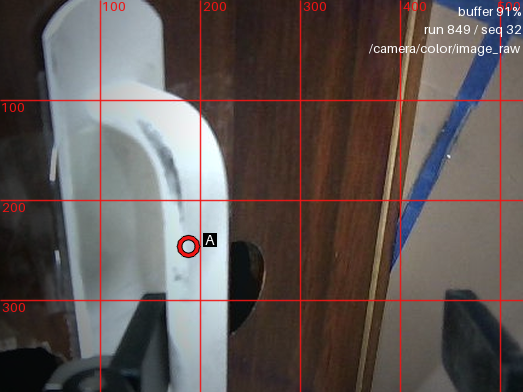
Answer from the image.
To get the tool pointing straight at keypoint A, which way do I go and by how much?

1.1 inches left; 1.2 inches up

